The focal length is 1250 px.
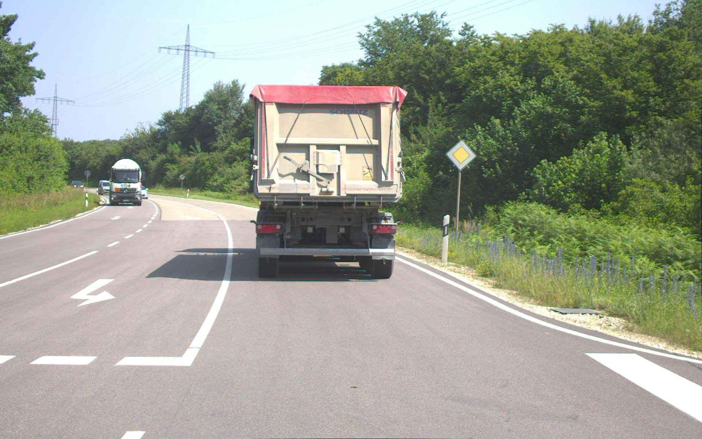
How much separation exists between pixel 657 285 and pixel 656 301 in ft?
10.2

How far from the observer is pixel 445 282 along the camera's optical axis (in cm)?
2228

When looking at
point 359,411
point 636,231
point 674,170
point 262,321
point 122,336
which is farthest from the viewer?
point 674,170

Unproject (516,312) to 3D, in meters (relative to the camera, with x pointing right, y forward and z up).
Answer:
(2.26, 16.82, -1.30)

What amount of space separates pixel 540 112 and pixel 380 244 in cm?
3016

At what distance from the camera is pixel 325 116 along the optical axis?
69.4 ft

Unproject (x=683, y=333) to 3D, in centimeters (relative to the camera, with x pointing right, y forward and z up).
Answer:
(385, 1442, -136)

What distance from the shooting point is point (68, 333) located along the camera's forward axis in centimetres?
1381

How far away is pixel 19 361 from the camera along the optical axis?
11.4 m

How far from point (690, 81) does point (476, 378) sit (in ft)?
126

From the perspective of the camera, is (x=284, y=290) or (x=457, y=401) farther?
(x=284, y=290)

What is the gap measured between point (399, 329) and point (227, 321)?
7.03 ft

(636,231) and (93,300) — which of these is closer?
(93,300)

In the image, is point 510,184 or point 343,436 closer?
point 343,436

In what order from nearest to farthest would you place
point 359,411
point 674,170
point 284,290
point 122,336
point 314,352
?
point 359,411 < point 314,352 < point 122,336 < point 284,290 < point 674,170

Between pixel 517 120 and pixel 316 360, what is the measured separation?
4271 cm

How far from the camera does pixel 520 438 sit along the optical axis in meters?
8.18

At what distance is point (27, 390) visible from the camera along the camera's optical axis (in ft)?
32.6

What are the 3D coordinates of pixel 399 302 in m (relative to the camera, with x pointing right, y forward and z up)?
(0.74, 18.34, -1.27)

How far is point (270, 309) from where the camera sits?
55.1ft

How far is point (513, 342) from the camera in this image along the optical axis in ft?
44.4

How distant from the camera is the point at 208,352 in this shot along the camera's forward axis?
1236 centimetres

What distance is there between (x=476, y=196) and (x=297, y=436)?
44513 millimetres
